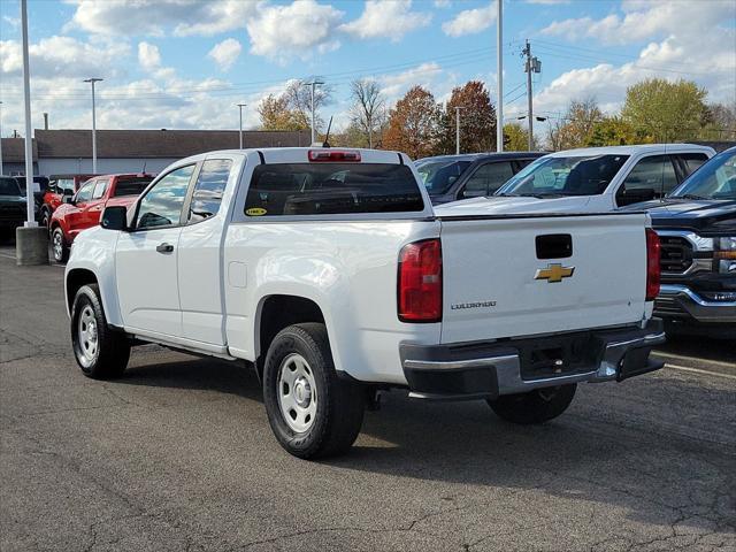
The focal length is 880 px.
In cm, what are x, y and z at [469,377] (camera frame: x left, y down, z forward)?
(-54, 54, 463)

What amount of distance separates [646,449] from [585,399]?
1.31 meters

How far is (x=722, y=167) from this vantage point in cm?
932

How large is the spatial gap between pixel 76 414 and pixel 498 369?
350 centimetres

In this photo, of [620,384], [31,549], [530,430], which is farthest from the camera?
[620,384]

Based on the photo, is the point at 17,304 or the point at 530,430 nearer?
the point at 530,430

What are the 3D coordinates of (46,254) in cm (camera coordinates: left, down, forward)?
(766, -51, 2088)

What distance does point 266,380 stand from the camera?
5.60 metres

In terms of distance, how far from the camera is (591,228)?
5.14 metres

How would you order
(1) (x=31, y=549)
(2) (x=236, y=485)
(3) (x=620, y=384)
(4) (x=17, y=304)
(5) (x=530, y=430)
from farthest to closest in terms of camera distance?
(4) (x=17, y=304), (3) (x=620, y=384), (5) (x=530, y=430), (2) (x=236, y=485), (1) (x=31, y=549)

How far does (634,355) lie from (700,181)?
4814mm

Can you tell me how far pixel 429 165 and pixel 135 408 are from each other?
8.53 metres

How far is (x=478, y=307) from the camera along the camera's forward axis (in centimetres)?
472

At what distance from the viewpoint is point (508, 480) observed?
5.04m

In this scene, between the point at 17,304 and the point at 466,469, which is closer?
the point at 466,469

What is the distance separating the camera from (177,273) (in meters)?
6.54

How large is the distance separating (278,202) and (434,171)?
26.1 feet

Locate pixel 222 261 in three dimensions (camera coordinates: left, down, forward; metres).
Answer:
(1.00, -0.10, 6.00)

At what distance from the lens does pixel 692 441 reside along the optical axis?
571cm

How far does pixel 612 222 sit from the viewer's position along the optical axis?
17.1ft

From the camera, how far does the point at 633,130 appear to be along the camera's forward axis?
259 feet

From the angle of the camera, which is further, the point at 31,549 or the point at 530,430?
the point at 530,430

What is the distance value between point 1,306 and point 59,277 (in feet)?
15.2
